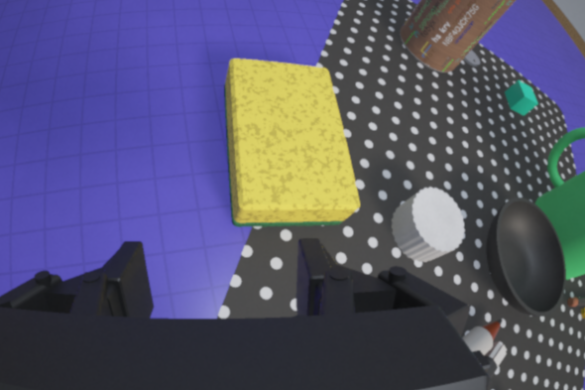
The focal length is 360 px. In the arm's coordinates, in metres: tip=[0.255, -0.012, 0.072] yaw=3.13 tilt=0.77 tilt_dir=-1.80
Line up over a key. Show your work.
Key: pixel (472, 59)
Going straight down, the gripper lands at: (205, 305)
Error right in the image ≈ 0.270 m
Error up in the image ≈ 0.247 m
Image right, in the arm's axes = (cos(yaw), sin(yaw)) = (cos(3.13), sin(3.13)) = (-1.000, 0.012)
Image up, in the arm's axes = (-sin(yaw), cos(yaw)) = (-0.012, -1.000)
Move = error right × image right + error up × image up = 0.270 × (-1.000, 0.012) + 0.247 × (-0.012, -1.000) = (-0.273, -0.244) m
New position = tip + move = (0.255, -0.012) + (-0.273, -0.244) = (-0.018, -0.256) m
Length of the move = √((-0.273)² + (-0.244)²) = 0.366 m
Lined up before the move (within 0.02 m)? 0.366 ≥ 0.02, so no
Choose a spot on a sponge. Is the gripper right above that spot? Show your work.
Sponge: pixel (286, 147)
Going straight down, the gripper lands at: (205, 305)
Error right in the image ≈ 0.038 m
Error up in the image ≈ 0.078 m
Image right, in the arm's axes = (cos(yaw), sin(yaw)) = (cos(3.13), sin(3.13)) = (-1.000, 0.012)
Image up, in the arm's axes = (-sin(yaw), cos(yaw)) = (-0.012, -1.000)
Move = error right × image right + error up × image up = 0.038 × (-1.000, 0.012) + 0.078 × (-0.012, -1.000) = (-0.039, -0.078) m
New position = tip + move = (0.255, -0.012) + (-0.039, -0.078) = (0.216, -0.090) m
Length of the move = √((-0.039)² + (-0.078)²) = 0.087 m
Lined up (within 0.02 m)? 0.087 ≥ 0.02, so no
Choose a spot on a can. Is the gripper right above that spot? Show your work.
Can: pixel (456, 19)
Going straight down, the gripper lands at: (205, 305)
Error right in the image ≈ 0.184 m
Error up in the image ≈ 0.209 m
Image right, in the arm's axes = (cos(yaw), sin(yaw)) = (cos(3.13), sin(3.13)) = (-1.000, 0.012)
Image up, in the arm's axes = (-sin(yaw), cos(yaw)) = (-0.012, -1.000)
Move = error right × image right + error up × image up = 0.184 × (-1.000, 0.012) + 0.209 × (-0.012, -1.000) = (-0.187, -0.207) m
New position = tip + move = (0.255, -0.012) + (-0.187, -0.207) = (0.068, -0.219) m
Length of the move = √((-0.187)² + (-0.207)²) = 0.279 m
Lined up (within 0.02 m)? 0.279 ≥ 0.02, so no
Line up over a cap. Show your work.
Cap: pixel (427, 225)
Going straight down, the gripper lands at: (205, 305)
Error right in the image ≈ 0.125 m
Error up in the image ≈ 0.039 m
Image right, in the arm's axes = (cos(yaw), sin(yaw)) = (cos(3.13), sin(3.13)) = (-1.000, 0.012)
Image up, in the arm's axes = (-sin(yaw), cos(yaw)) = (-0.012, -1.000)
Move = error right × image right + error up × image up = 0.125 × (-1.000, 0.012) + 0.039 × (-0.012, -1.000) = (-0.125, -0.037) m
New position = tip + move = (0.255, -0.012) + (-0.125, -0.037) = (0.130, -0.049) m
Length of the move = √((-0.125)² + (-0.037)²) = 0.130 m
Lined up before the move (within 0.02 m)? 0.130 ≥ 0.02, so no
